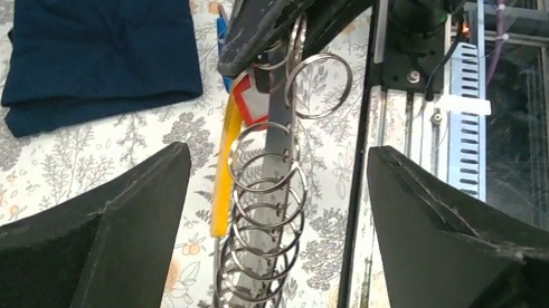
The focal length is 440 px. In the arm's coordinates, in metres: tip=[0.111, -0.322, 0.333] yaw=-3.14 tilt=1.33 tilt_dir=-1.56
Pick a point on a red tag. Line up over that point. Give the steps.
Red tag: pixel (253, 103)
Where the gripper would land: (275, 152)
Gap right in the image: about -0.009 m
Gap up in the image: about 0.021 m
Image right, in the arm's axes = (cos(yaw), sin(yaw)) = (cos(-3.14), sin(-3.14)) = (-1.000, -0.002)
Image up, in the arm's axes = (-sin(yaw), cos(yaw)) = (0.002, -1.000)
Move = gap right * image right + gap up * image up = -0.009 * (-1.000, -0.002) + 0.021 * (0.002, -1.000) = (0.009, -0.021) m
Target = tip + move = (0.111, -0.322) + (0.009, -0.021) = (0.120, -0.343) m
Length of the move = sqrt(0.009^2 + (-0.021)^2) = 0.023 m
Lined up to begin with (within 0.02 m)? 0.023 >= 0.02, so no
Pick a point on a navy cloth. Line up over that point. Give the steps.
Navy cloth: pixel (101, 53)
Where the gripper would land: (275, 152)
Gap right in the image: about -0.218 m
Gap up in the image: about 0.216 m
Image right, in the arm's axes = (cos(yaw), sin(yaw)) = (cos(-3.14), sin(-3.14)) = (-1.000, -0.002)
Image up, in the arm's axes = (-sin(yaw), cos(yaw)) = (0.002, -1.000)
Move = gap right * image right + gap up * image up = -0.218 * (-1.000, -0.002) + 0.216 * (0.002, -1.000) = (0.218, -0.216) m
Target = tip + move = (0.111, -0.322) + (0.218, -0.216) = (0.329, -0.538) m
Length of the move = sqrt(0.218^2 + (-0.216)^2) = 0.307 m
Lined up to begin with (within 0.02 m)? 0.307 >= 0.02, so no
